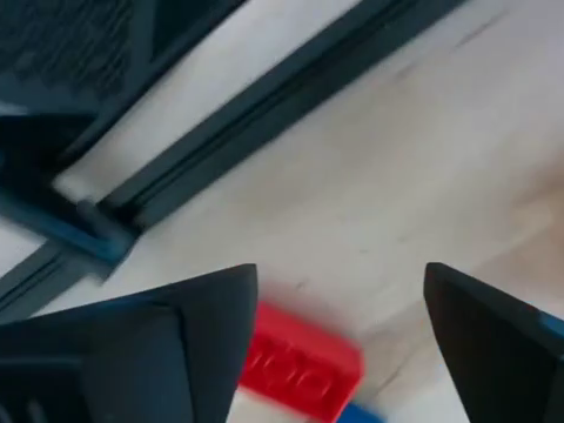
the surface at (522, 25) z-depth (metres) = 0.134
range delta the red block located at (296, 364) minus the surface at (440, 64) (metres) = 0.022
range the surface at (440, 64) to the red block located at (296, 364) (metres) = 0.136
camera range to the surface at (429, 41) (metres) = 0.140
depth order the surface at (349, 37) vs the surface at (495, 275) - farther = surface at (495, 275)
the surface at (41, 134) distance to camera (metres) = 0.155
